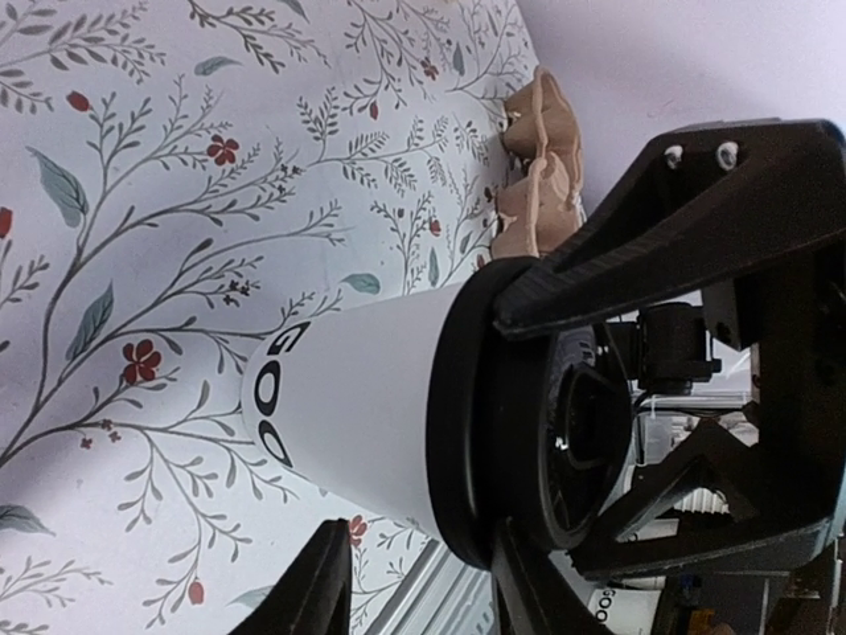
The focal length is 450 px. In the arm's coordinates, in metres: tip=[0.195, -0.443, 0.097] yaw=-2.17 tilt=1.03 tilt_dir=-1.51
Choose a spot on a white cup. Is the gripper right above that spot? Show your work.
White cup: pixel (357, 397)
Going straight down, the gripper lands at: (420, 539)
Gap right in the image ≈ 0.000 m
Gap up in the image ≈ 0.032 m
Image right, in the arm's axes = (cos(yaw), sin(yaw)) = (cos(-2.17), sin(-2.17)) = (-0.564, -0.826)
Image up, in the arm's axes = (-sin(yaw), cos(yaw)) = (0.826, -0.564)
Move = gap right × image right + gap up × image up = 0.000 × (-0.564, -0.826) + 0.032 × (0.826, -0.564) = (0.026, -0.018) m
Goal = tip + move = (0.195, -0.443) + (0.026, -0.018) = (0.221, -0.461) m
Length of the move = √(0.026² + (-0.018)²) = 0.032 m
Lined up (within 0.02 m)? 0.032 ≥ 0.02, so no
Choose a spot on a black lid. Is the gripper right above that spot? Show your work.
Black lid: pixel (465, 423)
Going straight down, the gripper lands at: (420, 539)
Gap right in the image ≈ -0.001 m
Gap up in the image ≈ 0.028 m
Image right, in the arm's axes = (cos(yaw), sin(yaw)) = (cos(-2.17), sin(-2.17)) = (-0.564, -0.826)
Image up, in the arm's axes = (-sin(yaw), cos(yaw)) = (0.826, -0.564)
Move = gap right × image right + gap up × image up = -0.001 × (-0.564, -0.826) + 0.028 × (0.826, -0.564) = (0.024, -0.015) m
Goal = tip + move = (0.195, -0.443) + (0.024, -0.015) = (0.219, -0.458) m
Length of the move = √(0.024² + (-0.015)²) = 0.028 m
Lined up (within 0.02 m)? 0.028 ≥ 0.02, so no
